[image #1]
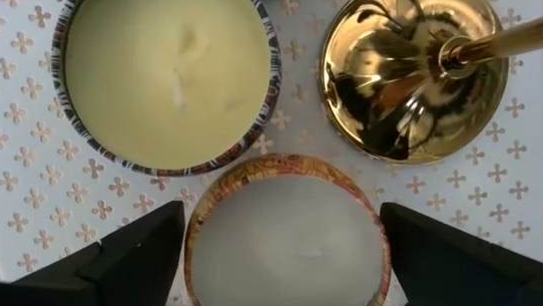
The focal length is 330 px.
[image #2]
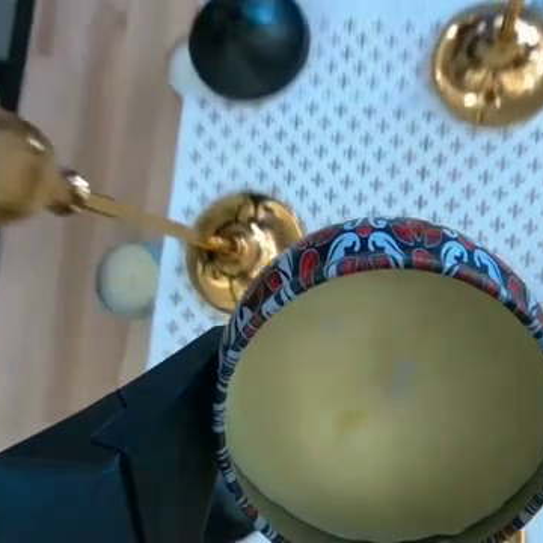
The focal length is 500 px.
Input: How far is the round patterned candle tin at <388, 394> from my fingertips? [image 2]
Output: 0.8in, roughly.
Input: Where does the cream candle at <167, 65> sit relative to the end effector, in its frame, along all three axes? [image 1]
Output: It's 1.3in left, 1.9in up and 0.2in back.
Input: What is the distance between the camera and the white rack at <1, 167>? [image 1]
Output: Somewhere near 4.7in.
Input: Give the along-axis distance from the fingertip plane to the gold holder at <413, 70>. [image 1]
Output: Roughly 0.4in ahead of the tips.
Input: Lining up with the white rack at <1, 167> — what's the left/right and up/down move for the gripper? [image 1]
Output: It needs 4.1in left and 0.5in up.
